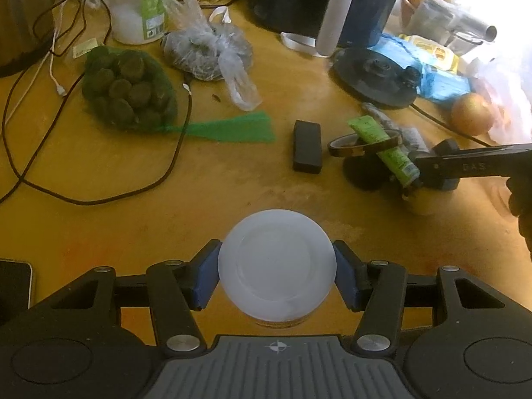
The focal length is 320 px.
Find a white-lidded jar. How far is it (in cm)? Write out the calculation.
Location: (276, 266)
Edges: (236, 306), (318, 224)
Apparent span = √((318 − 236)² + (306 − 224)²) = 116 px
Actual span ≈ 4.9 cm
Distance = focal length × actual span / apparent span = 320 × 4.9 / 116 = 13.5 cm
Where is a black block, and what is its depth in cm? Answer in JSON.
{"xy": [307, 145], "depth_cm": 37.6}
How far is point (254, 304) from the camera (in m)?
0.121
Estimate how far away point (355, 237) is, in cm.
33.8
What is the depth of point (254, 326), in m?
0.262
